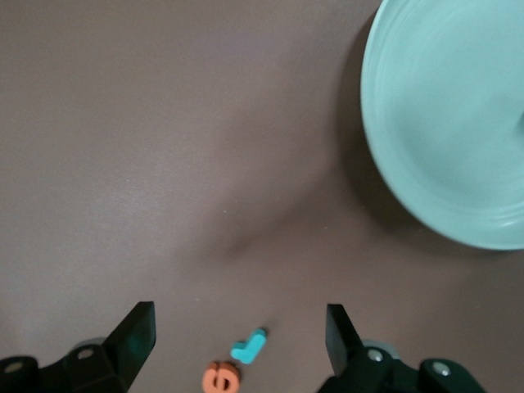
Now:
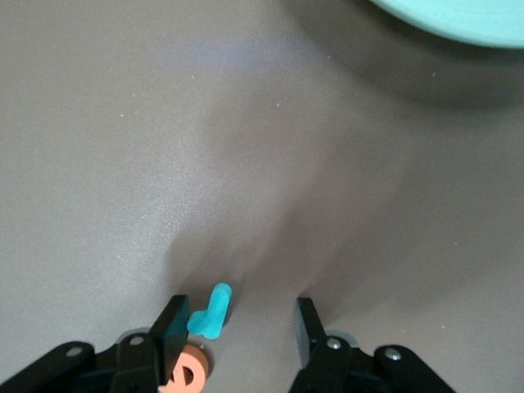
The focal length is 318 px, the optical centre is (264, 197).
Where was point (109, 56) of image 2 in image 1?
[225, 172]
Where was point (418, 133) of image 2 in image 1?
[404, 262]
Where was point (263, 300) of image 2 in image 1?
[285, 344]
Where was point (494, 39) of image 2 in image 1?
[455, 238]
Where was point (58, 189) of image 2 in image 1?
[166, 248]
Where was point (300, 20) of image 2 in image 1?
[351, 181]
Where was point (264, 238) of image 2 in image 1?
[296, 306]
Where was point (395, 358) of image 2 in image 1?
on the gripper
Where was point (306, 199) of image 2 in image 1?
[328, 287]
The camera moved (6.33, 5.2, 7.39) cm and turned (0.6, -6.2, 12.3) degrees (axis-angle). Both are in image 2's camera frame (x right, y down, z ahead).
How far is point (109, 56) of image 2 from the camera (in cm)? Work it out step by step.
Match in image 1: (225, 172)
Lens distortion: small
With the camera's turn undone = (225, 172) rotated by (-0.6, 6.2, -12.3) degrees = (255, 181)
Disparity in x = 255 - 109 = 146 px
Pixels from centre = 255 - 264 = -9 px
Depth = (focal length * move right - pixels from centre * move ahead) / disparity = (318 * 6.33 - (-9) * 7.39) / 146 = (2012.94 - (-66.51)) / 146 = 2079.45 / 146 = 14.2 cm
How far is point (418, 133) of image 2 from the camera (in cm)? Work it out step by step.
Match in image 1: (404, 262)
Lens distortion: small
With the camera's turn undone = (404, 262) rotated by (-0.6, 6.2, -12.3) degrees = (459, 232)
Disparity in y = 232 - 133 = 99 px
Pixels from centre = 232 - 197 = 35 px
Depth = (focal length * move down - pixels from centre * move ahead) / disparity = (318 * 5.2 - 35 * 7.39) / 99 = (1653.6 - 258.65) / 99 = 1394.95 / 99 = 14.1 cm
